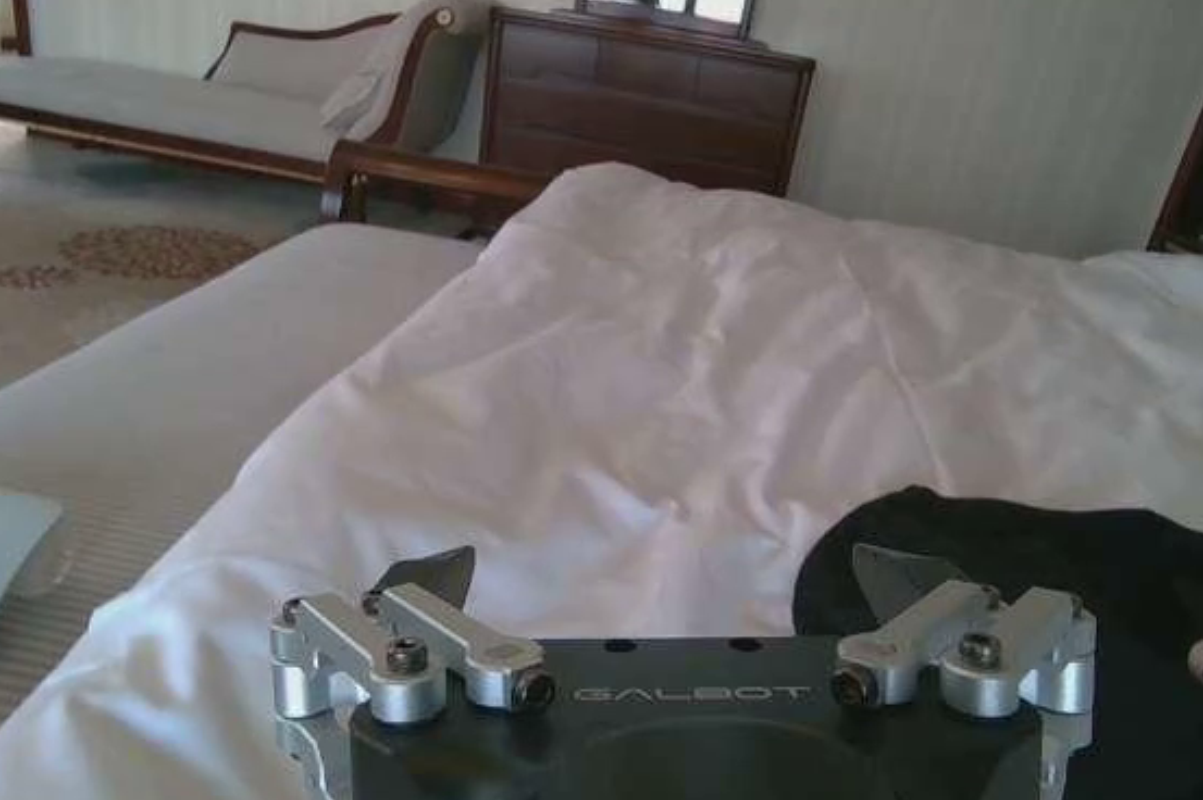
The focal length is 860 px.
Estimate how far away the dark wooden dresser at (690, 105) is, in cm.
305.5
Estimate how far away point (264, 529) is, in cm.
42.9
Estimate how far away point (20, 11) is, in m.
3.594
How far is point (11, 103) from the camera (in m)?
3.012
